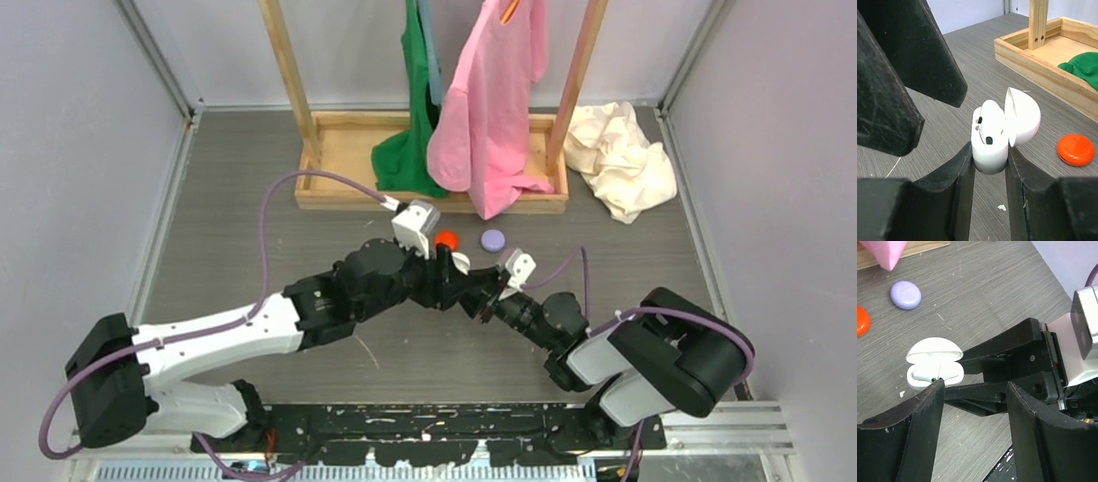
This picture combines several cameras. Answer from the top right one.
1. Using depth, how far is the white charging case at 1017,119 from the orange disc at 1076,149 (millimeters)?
193
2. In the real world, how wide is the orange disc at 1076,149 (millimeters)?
49
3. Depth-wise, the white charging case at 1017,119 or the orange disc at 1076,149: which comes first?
white charging case
